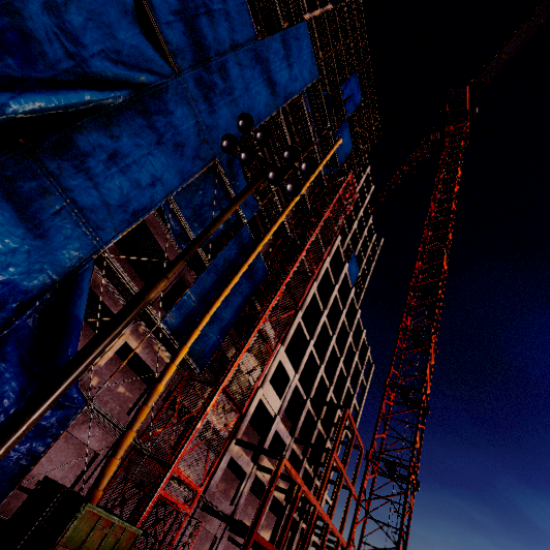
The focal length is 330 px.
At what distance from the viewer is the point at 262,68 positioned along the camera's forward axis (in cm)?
2082

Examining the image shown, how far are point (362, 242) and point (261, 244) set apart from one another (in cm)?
4452

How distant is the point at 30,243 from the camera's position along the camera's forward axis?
1065cm

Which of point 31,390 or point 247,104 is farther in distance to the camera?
point 247,104

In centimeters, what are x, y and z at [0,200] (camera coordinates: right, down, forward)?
(-806, -221, 1000)

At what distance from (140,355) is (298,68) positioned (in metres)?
22.6

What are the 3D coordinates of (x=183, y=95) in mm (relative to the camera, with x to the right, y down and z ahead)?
(-4247, -8385, 15630)

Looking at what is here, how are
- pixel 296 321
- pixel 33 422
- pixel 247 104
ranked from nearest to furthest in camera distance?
pixel 33 422
pixel 247 104
pixel 296 321

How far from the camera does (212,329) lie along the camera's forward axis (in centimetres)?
1771

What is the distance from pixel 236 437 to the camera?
22.5 m

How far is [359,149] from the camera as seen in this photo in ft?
161

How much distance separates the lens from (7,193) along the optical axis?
10134 mm

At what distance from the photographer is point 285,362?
28147 millimetres

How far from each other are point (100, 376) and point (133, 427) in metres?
7.51

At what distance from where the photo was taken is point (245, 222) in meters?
19.9

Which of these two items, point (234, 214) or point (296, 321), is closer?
point (234, 214)

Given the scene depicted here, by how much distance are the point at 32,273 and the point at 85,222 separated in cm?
242

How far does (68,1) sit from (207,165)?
7.61 meters

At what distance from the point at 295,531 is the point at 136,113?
117ft

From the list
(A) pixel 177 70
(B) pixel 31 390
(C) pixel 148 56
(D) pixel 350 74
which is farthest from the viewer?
(D) pixel 350 74

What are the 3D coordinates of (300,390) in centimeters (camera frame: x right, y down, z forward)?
(243, 1079, 3086)

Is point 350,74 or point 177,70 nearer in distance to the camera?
point 177,70

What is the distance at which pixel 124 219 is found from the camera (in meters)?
13.3
